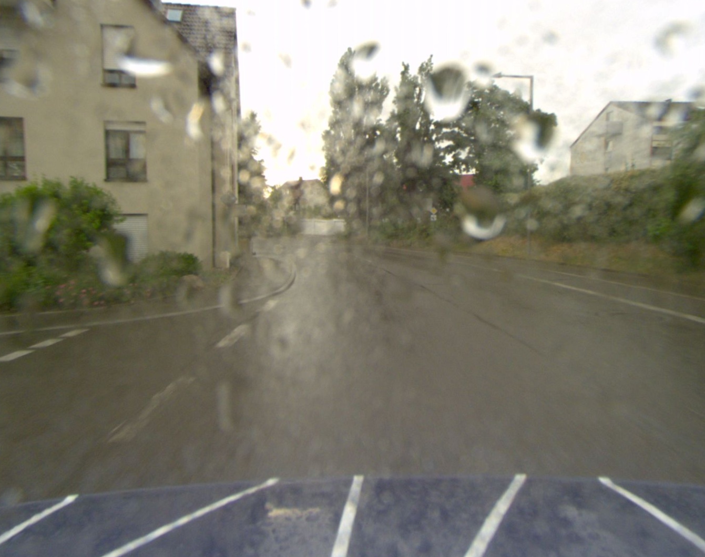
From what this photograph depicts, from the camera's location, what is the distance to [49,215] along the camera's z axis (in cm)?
1105

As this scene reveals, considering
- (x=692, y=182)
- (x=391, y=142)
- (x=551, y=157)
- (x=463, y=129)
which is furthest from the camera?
(x=391, y=142)

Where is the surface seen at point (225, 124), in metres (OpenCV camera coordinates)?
(-4.76, -5.81, 17.67)

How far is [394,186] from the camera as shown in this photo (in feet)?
148

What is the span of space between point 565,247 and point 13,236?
19303 millimetres

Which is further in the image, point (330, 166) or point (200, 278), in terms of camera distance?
point (330, 166)

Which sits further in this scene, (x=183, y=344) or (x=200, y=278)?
(x=200, y=278)

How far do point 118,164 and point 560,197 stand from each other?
17130 mm

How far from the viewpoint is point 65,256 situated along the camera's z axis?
35.6ft

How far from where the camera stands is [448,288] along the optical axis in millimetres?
13177

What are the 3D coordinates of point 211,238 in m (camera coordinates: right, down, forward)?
(-5.07, -1.48, 17.29)

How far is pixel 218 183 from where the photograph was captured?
18.0m

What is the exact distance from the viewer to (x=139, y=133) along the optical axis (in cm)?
1405

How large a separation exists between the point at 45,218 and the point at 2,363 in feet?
17.3

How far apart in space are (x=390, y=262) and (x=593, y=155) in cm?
3739

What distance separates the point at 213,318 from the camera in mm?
9832

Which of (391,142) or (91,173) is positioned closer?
(91,173)

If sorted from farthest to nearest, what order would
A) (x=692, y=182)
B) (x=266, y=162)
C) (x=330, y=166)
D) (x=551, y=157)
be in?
1. (x=330, y=166)
2. (x=551, y=157)
3. (x=266, y=162)
4. (x=692, y=182)

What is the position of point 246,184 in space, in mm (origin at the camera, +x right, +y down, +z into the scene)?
(-7382, -6642, 33243)

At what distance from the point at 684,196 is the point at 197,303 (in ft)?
40.7

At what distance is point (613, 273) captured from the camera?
14.7m

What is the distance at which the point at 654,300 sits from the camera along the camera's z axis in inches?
400

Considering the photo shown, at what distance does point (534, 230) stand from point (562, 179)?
13.9 feet
